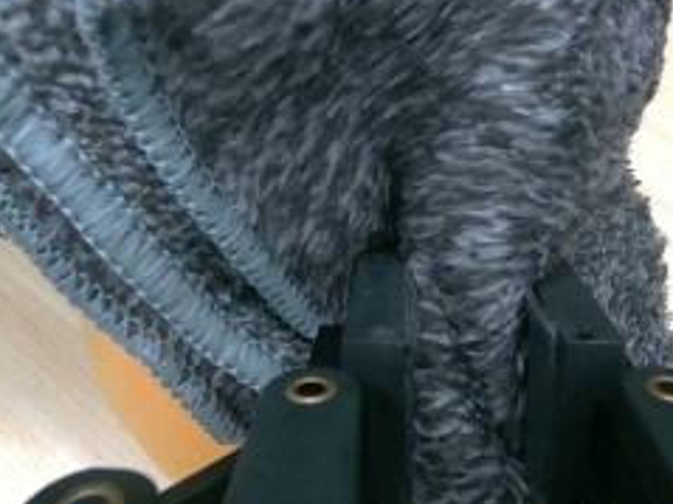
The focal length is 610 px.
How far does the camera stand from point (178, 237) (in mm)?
87

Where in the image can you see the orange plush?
(139, 409)

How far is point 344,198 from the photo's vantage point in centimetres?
9.3

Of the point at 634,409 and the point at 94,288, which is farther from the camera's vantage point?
the point at 94,288

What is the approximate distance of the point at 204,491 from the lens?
70mm

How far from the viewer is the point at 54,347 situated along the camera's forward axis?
0.215 meters

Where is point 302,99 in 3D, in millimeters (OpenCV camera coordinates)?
(-5, -25, 100)

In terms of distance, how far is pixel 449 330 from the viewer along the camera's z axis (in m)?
0.088

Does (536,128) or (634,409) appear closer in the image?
(634,409)

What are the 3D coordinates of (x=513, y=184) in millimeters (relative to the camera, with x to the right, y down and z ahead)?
(26, -10, 86)

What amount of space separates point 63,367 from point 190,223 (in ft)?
0.487

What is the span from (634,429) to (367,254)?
4.7 centimetres

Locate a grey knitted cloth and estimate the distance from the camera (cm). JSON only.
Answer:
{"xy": [373, 99], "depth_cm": 9.0}

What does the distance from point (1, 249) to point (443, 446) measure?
0.198 m

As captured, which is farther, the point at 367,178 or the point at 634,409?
the point at 367,178

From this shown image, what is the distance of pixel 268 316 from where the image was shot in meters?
0.093

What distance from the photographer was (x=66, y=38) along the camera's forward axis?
0.258 feet

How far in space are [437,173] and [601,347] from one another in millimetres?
34

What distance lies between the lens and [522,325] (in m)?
0.086
